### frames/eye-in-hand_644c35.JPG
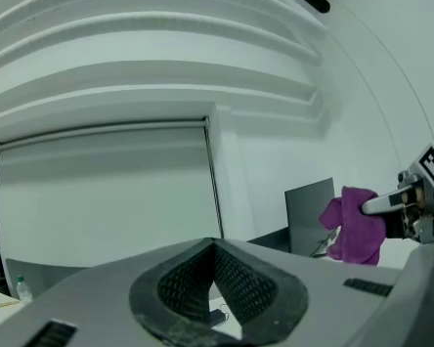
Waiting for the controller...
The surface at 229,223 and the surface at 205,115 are 71.6 cm apart.
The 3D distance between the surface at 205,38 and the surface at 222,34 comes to 36.7 cm.
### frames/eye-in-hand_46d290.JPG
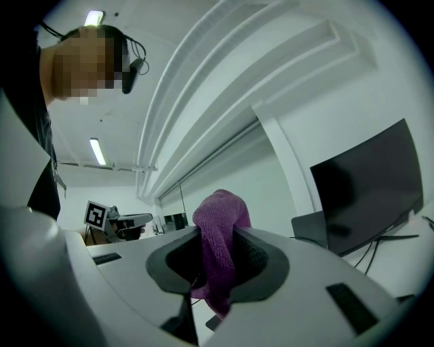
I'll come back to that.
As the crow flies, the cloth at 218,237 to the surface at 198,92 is 134.1 cm.
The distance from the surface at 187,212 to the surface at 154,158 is 107.5 cm.
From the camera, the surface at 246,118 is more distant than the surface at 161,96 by 20.3 cm.
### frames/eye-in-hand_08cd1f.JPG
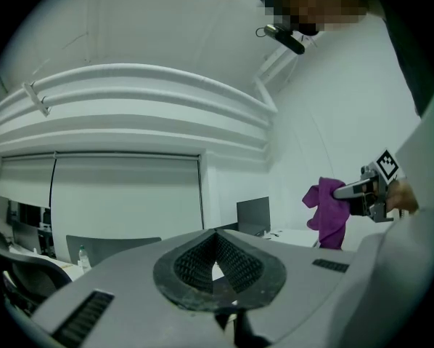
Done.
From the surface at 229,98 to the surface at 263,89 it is 77.0 cm.
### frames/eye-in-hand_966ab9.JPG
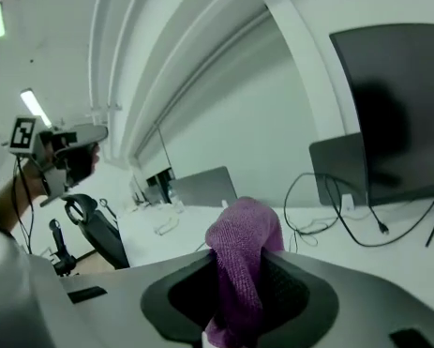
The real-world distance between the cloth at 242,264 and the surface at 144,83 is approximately 165.8 cm.
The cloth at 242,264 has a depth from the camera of 8.1 cm.
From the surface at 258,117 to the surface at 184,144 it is 92.6 cm.
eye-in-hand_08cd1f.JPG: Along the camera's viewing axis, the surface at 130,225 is 80.2 cm out.
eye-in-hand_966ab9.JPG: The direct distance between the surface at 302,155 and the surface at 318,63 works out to 45.5 cm.
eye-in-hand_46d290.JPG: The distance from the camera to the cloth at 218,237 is 8.3 cm.
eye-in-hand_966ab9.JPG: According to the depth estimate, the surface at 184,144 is 149.8 cm from the camera.
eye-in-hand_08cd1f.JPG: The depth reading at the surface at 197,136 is 115.4 cm.
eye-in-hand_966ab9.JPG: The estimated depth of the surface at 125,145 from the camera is 281.2 cm.
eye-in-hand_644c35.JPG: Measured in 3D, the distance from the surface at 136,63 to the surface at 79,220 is 97.3 cm.
